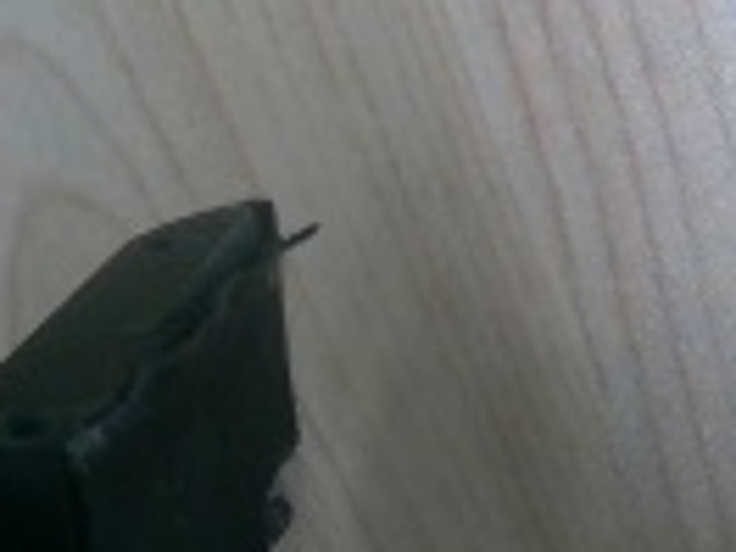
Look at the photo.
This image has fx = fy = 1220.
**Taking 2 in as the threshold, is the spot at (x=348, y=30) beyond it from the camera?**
Yes

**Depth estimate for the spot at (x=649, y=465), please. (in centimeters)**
11.1 cm

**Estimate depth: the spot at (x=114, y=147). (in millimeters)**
121 mm

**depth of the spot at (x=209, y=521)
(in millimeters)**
82 mm

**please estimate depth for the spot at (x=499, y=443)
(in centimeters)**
11.3 cm

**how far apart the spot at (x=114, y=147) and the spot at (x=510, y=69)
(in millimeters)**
38 mm

